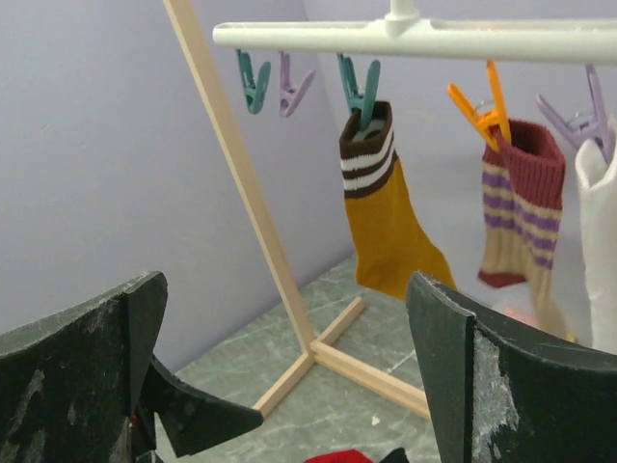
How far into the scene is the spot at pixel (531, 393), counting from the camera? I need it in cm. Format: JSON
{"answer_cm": 6.9}
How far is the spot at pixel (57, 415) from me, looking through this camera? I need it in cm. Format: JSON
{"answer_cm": 8.4}
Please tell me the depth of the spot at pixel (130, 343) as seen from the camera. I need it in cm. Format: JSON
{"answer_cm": 11.8}
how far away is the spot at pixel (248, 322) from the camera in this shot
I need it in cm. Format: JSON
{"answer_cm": 83.0}
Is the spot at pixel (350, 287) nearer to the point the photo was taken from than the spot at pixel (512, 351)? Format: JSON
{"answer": false}
